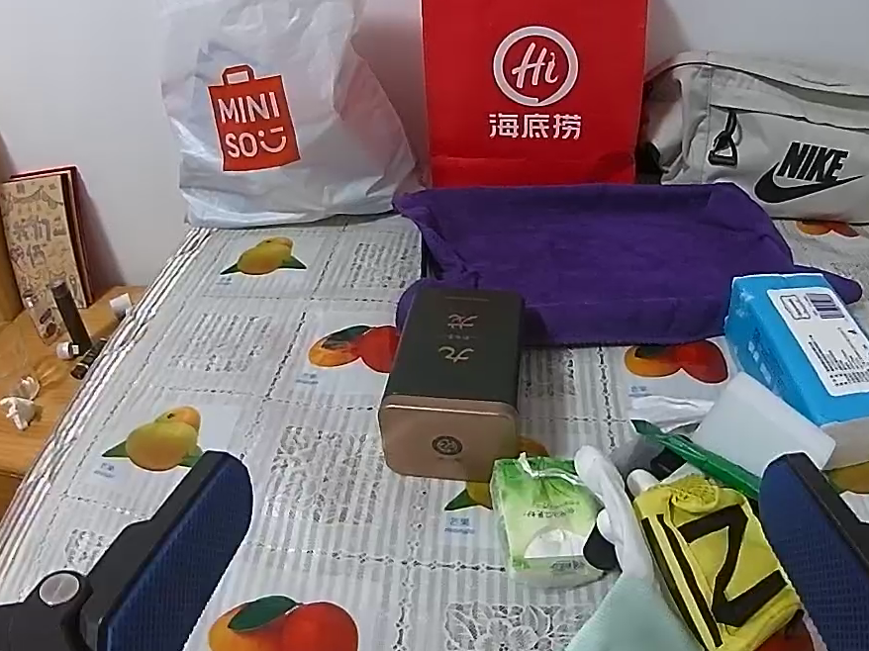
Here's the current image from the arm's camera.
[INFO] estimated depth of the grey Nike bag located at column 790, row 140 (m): 0.613
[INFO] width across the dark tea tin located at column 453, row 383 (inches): 3.0
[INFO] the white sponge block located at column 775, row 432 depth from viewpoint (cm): 32.8
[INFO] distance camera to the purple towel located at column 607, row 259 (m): 0.573
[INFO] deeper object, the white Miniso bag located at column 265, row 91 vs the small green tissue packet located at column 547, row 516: white Miniso bag
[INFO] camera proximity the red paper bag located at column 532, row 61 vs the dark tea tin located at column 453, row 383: dark tea tin
